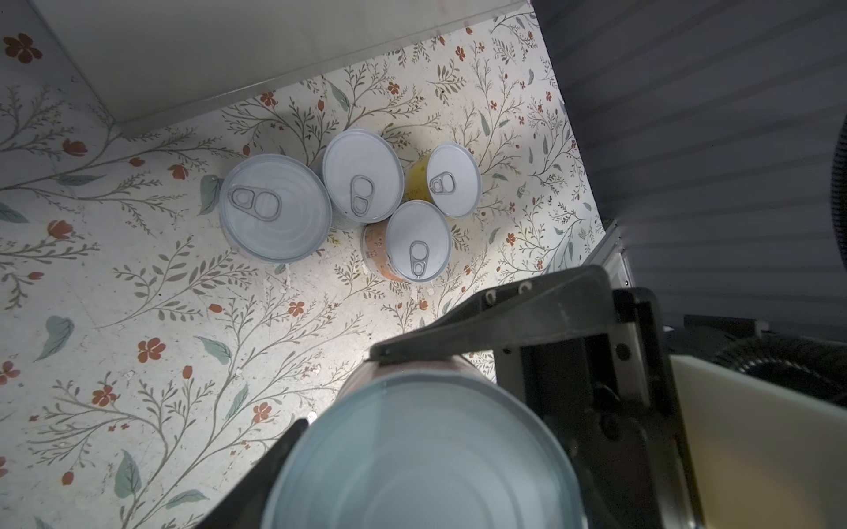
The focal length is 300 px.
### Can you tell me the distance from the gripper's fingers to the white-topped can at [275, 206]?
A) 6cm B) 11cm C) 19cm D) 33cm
C

